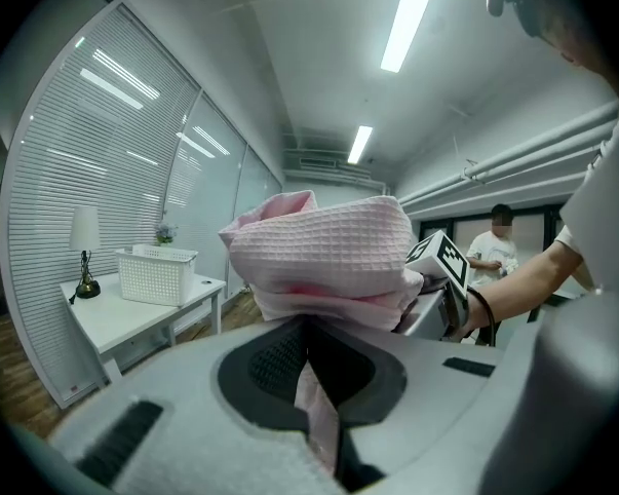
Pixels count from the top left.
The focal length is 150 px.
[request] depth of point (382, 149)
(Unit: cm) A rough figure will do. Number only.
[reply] 292
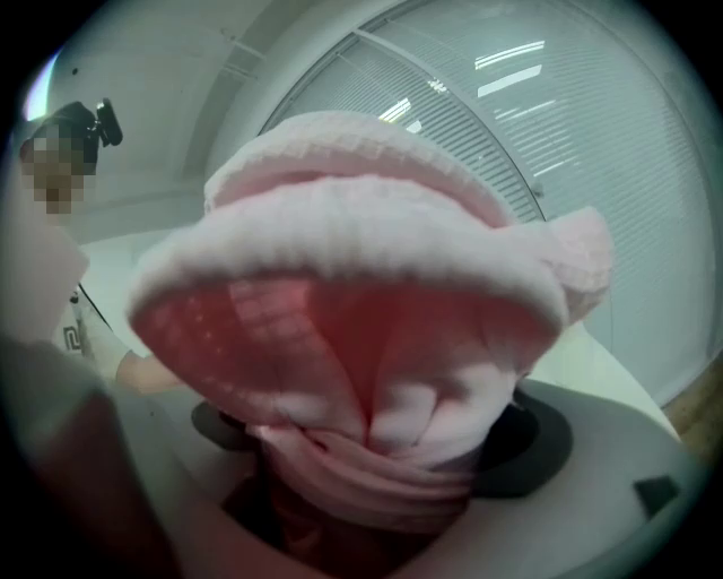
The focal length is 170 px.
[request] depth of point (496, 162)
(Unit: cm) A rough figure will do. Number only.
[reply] 35
